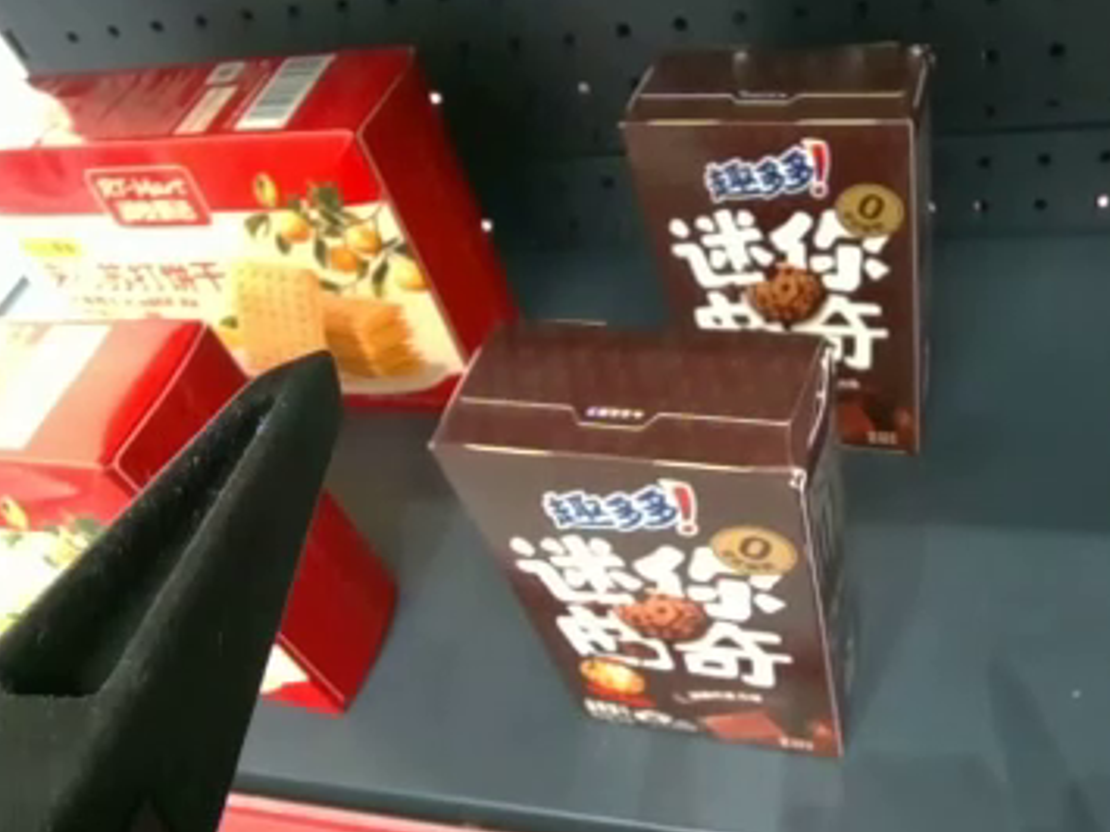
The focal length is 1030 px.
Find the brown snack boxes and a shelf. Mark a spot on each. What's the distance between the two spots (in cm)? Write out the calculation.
Brown snack boxes: pixel (673, 558), depth ≈ 25.3 cm
Shelf: pixel (1030, 508), depth ≈ 37.9 cm
Offset across the image ≈ 13.4 cm
Depth offset = 37.9 − 25.3 = 12.6 cm
Straight-line distance = √(offset across the image² + depth offset²) = √(13.4² + 12.6²) = 18.4 cm
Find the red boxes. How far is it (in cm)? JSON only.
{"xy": [251, 195], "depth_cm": 37.2}
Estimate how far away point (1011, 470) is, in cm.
39.1
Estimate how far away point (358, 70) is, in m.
0.37
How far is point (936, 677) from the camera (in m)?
0.34
